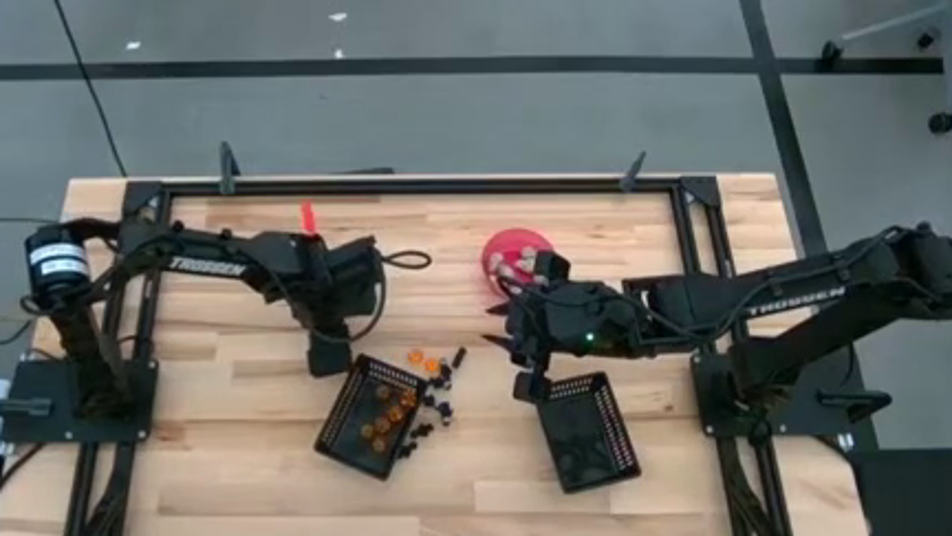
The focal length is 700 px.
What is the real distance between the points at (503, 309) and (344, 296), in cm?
22.8
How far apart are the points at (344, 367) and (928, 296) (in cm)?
66.9
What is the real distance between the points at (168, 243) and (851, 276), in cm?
67.8
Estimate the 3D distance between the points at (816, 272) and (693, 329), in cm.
12.8
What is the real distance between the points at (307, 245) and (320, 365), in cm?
17.6
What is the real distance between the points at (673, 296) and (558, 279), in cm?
15.4
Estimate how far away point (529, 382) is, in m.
0.809
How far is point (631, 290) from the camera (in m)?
0.744
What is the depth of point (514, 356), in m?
0.834
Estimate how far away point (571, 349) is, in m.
0.801
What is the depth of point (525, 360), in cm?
83.9
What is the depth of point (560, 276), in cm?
84.8
